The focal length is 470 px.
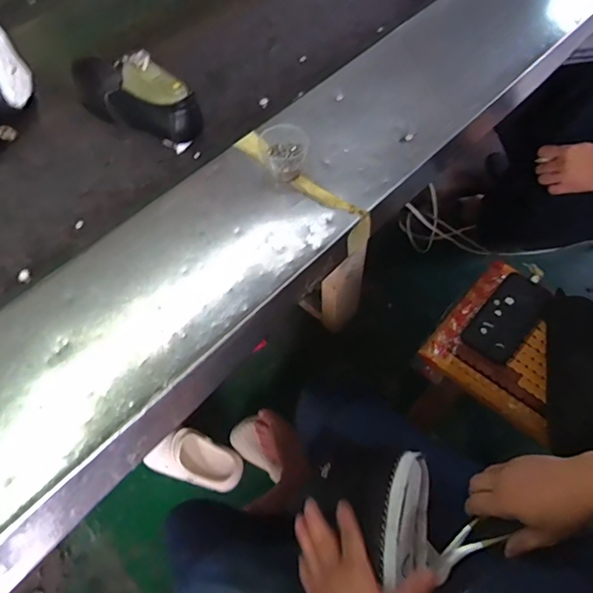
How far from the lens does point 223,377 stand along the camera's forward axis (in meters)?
1.24

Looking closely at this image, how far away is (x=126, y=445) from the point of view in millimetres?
482

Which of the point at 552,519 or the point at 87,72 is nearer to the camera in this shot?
the point at 552,519

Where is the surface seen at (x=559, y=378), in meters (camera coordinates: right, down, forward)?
(0.401, 0.125, 0.721)

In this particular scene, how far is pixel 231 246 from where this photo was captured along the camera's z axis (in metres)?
0.59

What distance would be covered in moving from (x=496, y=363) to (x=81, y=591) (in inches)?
39.05

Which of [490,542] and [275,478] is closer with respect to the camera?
[490,542]

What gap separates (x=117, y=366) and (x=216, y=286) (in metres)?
0.14

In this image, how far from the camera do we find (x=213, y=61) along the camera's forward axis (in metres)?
0.82

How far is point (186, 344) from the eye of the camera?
0.53 m

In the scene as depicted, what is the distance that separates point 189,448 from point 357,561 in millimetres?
699

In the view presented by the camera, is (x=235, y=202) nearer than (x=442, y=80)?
Yes

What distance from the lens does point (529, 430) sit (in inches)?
27.52

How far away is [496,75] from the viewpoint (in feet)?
2.43

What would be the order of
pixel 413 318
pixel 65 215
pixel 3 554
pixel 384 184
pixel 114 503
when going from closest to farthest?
1. pixel 3 554
2. pixel 384 184
3. pixel 65 215
4. pixel 114 503
5. pixel 413 318

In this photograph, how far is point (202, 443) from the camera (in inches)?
43.35

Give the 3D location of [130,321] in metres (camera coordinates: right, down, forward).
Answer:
(-0.191, 0.028, 0.543)

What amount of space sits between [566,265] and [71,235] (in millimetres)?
1354

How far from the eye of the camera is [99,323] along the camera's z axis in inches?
21.41

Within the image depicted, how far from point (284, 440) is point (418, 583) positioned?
2.073 feet

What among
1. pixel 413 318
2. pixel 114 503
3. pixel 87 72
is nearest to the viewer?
pixel 87 72

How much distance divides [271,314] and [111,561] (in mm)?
687

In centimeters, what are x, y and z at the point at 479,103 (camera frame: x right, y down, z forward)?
(27.9, -29.3, 72.0)
